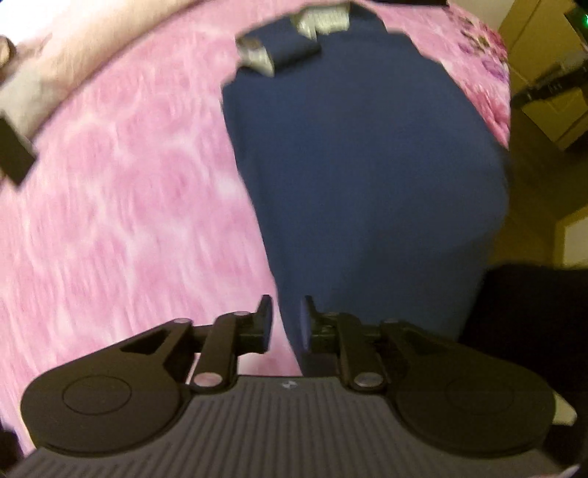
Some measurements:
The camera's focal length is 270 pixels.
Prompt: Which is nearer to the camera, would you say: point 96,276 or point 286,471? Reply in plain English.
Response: The nearer to the camera, of point 96,276 and point 286,471, is point 286,471.

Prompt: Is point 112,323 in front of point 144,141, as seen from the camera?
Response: yes

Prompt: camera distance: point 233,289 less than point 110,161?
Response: yes

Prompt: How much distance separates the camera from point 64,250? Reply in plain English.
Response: The distance between the lens and point 64,250 is 0.260 m.

